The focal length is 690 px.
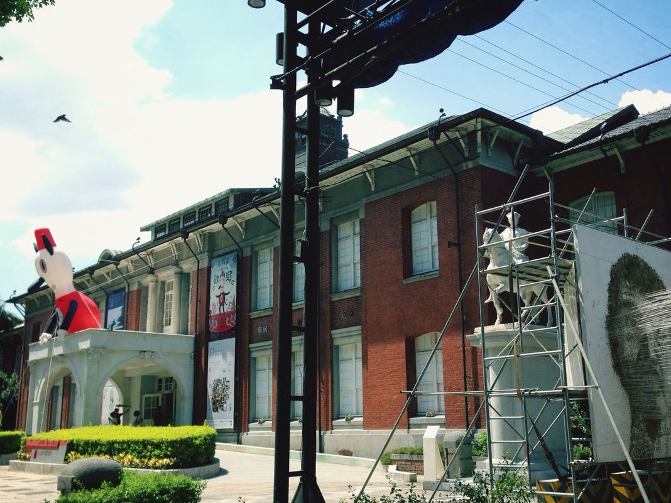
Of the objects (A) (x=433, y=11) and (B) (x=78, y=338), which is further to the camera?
(B) (x=78, y=338)

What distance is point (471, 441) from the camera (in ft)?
59.4

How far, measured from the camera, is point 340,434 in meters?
24.9

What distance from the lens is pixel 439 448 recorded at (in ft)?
56.5

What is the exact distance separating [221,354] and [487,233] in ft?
64.9

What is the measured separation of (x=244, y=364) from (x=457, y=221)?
1314 cm

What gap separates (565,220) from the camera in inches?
456

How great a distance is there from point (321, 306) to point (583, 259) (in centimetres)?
1672

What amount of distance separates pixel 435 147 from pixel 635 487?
43.8 feet

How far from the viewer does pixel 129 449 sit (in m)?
21.8

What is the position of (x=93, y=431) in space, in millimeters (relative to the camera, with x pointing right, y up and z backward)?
(-8456, -6305, -24400)

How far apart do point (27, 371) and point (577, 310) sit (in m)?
46.6

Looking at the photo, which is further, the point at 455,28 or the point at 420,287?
the point at 420,287

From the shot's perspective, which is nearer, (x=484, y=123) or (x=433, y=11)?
(x=433, y=11)

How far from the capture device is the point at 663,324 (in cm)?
1196

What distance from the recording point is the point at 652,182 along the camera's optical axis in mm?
20312

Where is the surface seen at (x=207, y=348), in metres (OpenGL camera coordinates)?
(-6.08, -4.61, -33.10)

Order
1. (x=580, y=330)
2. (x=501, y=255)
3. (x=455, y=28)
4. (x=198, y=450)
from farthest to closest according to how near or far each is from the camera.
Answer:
1. (x=198, y=450)
2. (x=501, y=255)
3. (x=580, y=330)
4. (x=455, y=28)

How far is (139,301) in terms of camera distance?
129ft

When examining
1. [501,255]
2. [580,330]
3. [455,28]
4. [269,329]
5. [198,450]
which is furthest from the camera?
[269,329]

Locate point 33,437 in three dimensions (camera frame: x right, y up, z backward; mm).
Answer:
(-11371, -7016, -26404)

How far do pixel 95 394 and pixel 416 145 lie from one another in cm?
1756

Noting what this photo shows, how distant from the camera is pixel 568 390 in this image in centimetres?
1073
